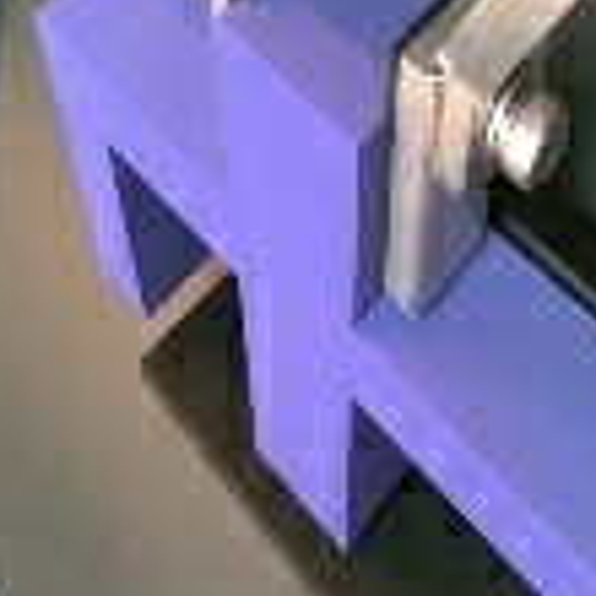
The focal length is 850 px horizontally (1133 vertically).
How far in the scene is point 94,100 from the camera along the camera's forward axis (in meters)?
0.18

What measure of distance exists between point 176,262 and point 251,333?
56mm

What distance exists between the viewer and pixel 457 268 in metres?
0.14

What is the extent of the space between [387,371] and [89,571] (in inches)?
7.91

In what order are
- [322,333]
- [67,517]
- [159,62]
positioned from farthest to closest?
[67,517] → [159,62] → [322,333]

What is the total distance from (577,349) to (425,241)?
3.2cm

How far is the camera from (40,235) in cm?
31.4

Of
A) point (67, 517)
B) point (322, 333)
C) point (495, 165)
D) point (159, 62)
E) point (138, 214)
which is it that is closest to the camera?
point (495, 165)

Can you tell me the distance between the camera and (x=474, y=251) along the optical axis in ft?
0.48

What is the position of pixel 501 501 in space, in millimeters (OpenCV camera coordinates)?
(32, 24, 133)

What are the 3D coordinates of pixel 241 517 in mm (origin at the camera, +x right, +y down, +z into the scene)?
(-18, 52, 262)

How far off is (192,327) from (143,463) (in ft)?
0.22

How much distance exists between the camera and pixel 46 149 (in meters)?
0.31

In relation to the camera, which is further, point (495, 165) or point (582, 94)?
point (582, 94)

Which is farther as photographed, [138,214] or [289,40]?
[138,214]

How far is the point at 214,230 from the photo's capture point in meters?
0.17

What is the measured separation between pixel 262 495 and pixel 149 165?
2.74 inches

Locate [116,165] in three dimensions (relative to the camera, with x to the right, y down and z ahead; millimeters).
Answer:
(-41, -22, 192)

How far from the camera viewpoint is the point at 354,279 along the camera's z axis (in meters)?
0.14

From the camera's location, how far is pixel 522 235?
156mm

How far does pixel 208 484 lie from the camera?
0.884ft

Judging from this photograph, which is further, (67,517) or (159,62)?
(67,517)

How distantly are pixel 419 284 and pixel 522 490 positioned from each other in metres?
0.03
